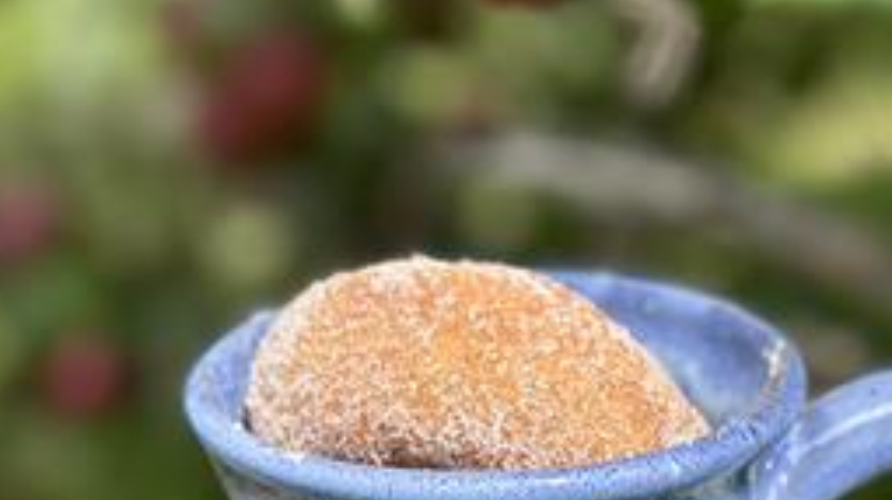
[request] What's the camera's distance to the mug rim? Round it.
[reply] 71 cm
